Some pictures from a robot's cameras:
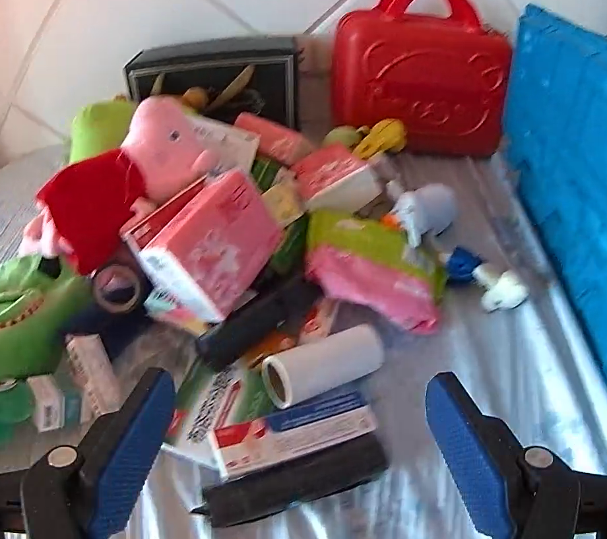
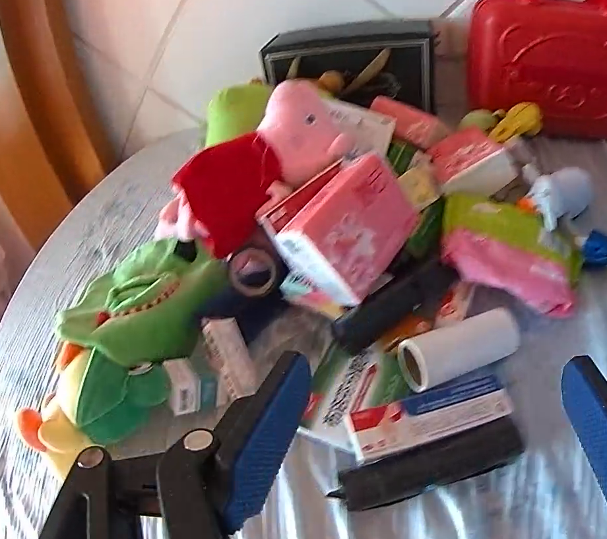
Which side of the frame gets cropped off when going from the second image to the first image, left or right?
Left
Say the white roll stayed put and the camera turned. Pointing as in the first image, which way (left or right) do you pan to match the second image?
Left
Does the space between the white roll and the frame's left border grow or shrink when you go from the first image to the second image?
Grow
